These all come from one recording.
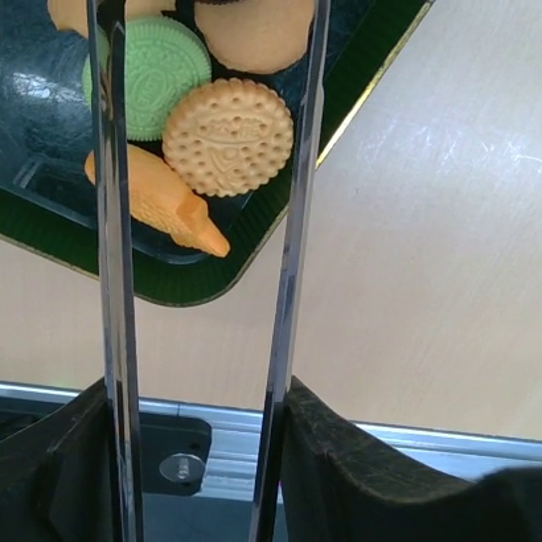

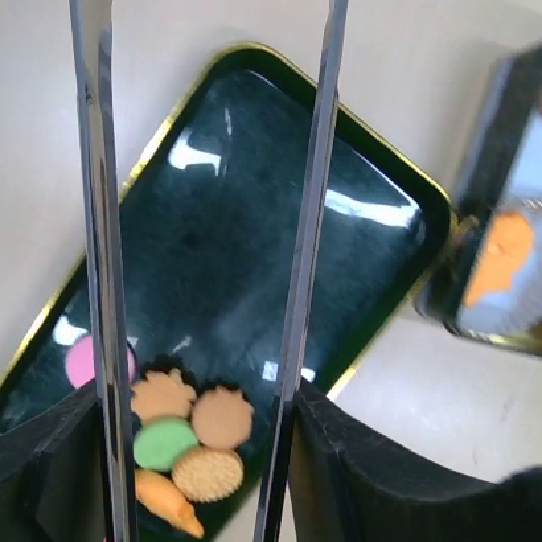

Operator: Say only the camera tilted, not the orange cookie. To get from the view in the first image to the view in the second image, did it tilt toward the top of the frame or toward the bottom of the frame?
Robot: toward the top of the frame
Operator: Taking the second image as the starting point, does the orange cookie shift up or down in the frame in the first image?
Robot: up
